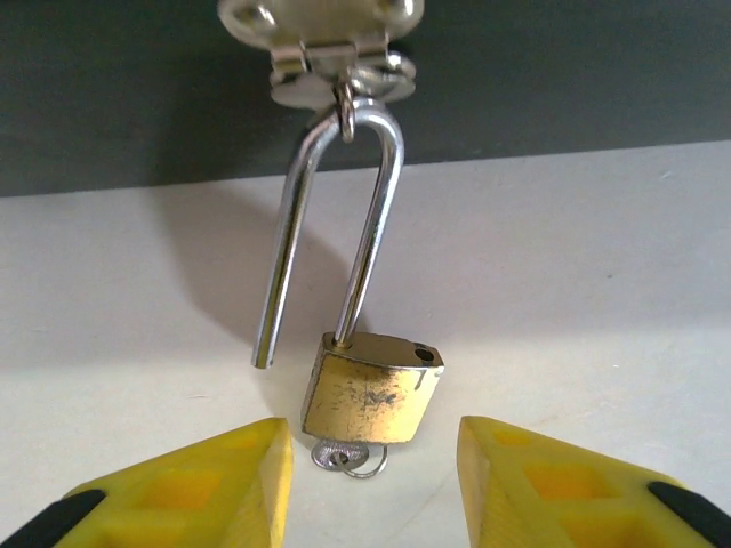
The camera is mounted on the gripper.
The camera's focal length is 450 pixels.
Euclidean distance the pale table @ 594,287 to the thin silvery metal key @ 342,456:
0.08 m
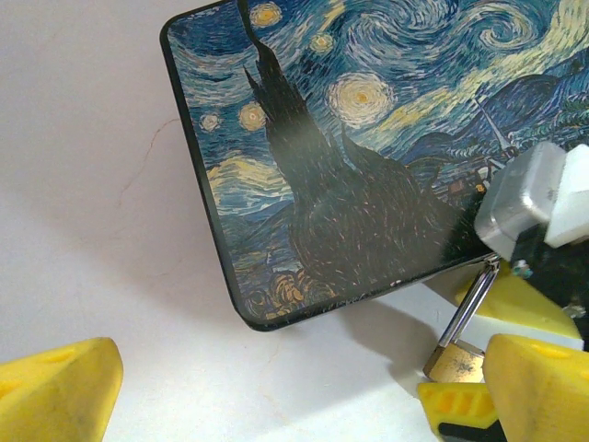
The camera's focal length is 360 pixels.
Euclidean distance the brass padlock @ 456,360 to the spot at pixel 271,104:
0.17 m
